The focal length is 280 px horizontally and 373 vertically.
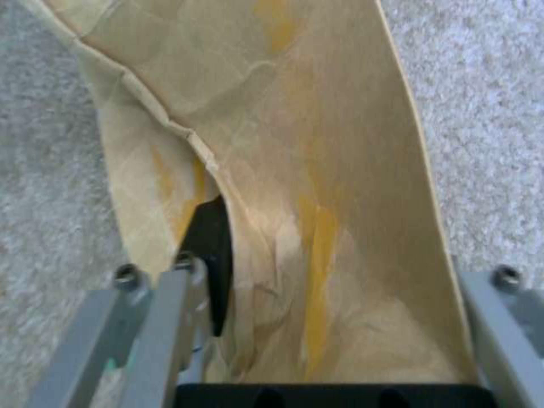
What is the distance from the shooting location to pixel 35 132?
150 mm

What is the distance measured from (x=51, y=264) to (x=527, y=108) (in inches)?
9.80

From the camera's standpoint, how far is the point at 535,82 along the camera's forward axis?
13.9 centimetres

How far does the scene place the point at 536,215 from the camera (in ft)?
0.42

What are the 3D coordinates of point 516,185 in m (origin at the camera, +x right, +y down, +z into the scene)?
(0.118, -0.006, 0.131)

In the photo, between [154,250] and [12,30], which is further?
[12,30]

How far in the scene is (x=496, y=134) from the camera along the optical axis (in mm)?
136

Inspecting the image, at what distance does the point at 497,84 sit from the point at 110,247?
20.7 cm

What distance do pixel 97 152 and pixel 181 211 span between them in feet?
0.20

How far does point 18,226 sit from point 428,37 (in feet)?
0.76

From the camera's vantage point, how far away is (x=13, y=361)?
13.0cm

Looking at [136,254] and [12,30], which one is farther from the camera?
[12,30]

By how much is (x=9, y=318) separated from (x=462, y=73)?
24.8 centimetres

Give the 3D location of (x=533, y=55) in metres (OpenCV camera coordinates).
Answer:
(0.135, -0.057, 0.142)

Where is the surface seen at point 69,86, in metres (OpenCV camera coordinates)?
(-0.115, -0.049, 0.153)

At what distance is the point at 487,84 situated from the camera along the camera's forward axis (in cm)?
14.1

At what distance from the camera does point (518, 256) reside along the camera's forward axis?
12.6cm

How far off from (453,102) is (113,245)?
7.14 inches

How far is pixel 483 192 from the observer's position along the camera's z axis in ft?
0.43

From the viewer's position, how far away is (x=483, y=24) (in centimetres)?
14.6
